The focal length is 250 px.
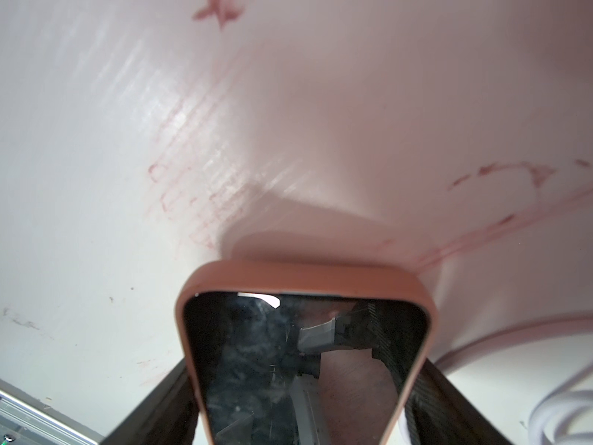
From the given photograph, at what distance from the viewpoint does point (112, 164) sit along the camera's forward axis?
0.076 m

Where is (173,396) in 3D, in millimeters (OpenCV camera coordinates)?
(-36, 47, 74)

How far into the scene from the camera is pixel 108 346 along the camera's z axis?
0.134 meters

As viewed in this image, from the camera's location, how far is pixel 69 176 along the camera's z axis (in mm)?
81

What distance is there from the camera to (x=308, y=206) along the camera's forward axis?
0.233 ft

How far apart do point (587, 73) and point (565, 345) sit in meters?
0.079

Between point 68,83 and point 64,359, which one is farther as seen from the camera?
point 64,359

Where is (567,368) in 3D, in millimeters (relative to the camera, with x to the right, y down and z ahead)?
(94, 47, 84)

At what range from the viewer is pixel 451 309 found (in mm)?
80

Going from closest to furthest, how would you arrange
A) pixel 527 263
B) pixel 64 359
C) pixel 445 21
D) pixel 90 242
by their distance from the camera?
pixel 445 21
pixel 527 263
pixel 90 242
pixel 64 359

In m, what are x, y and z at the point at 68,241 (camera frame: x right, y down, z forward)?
(-0.087, 0.007, 0.097)

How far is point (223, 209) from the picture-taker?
0.077 m

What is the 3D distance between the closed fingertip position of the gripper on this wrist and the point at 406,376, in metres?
0.038

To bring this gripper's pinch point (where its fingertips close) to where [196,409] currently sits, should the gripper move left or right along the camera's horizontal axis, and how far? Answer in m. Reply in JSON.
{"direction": "left", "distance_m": 0.037}

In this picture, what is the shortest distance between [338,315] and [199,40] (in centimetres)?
7.9

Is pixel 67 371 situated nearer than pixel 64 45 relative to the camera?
No

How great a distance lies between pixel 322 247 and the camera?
77 millimetres

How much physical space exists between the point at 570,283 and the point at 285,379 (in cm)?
9.4

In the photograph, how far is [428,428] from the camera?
7.7cm

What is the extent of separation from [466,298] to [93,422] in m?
0.278

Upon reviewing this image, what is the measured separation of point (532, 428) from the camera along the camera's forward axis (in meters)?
0.104

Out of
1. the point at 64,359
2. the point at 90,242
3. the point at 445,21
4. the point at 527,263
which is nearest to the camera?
the point at 445,21

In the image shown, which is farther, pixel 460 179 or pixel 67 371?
pixel 67 371

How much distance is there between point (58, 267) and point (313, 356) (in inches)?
4.36

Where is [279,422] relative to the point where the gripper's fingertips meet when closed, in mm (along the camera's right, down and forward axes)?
(-9, 27, 7)

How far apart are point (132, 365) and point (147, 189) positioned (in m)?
0.113

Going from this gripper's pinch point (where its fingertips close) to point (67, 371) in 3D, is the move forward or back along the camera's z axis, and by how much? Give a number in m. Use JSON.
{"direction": "forward", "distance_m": 0.064}
